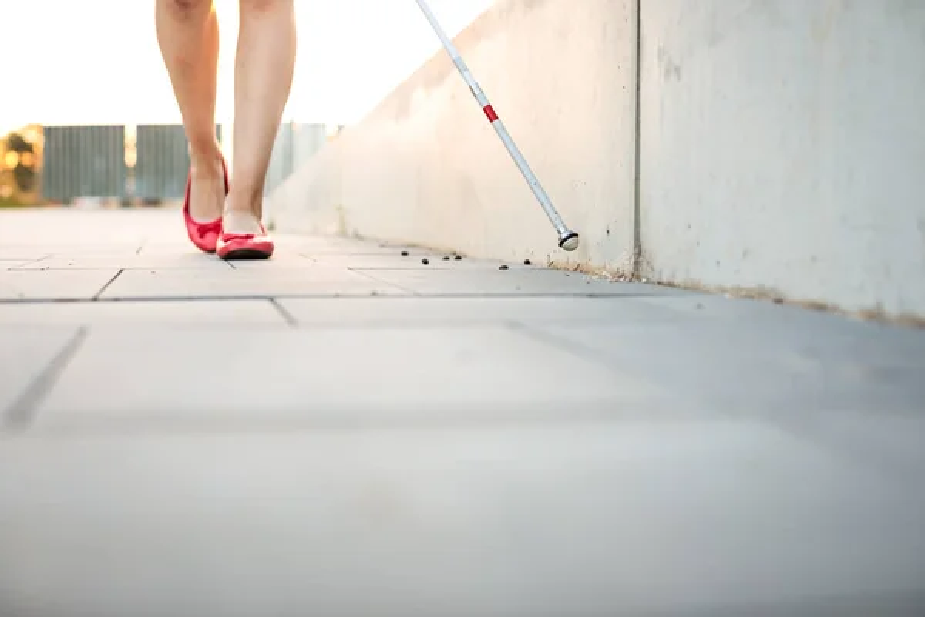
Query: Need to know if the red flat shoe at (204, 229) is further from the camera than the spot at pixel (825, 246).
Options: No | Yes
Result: Yes
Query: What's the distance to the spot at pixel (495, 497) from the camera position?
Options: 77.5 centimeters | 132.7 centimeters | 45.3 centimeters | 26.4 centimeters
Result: 132.7 centimeters
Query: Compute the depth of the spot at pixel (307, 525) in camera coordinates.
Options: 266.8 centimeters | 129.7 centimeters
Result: 129.7 centimeters
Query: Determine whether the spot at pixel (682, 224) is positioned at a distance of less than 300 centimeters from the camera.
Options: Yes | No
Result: Yes
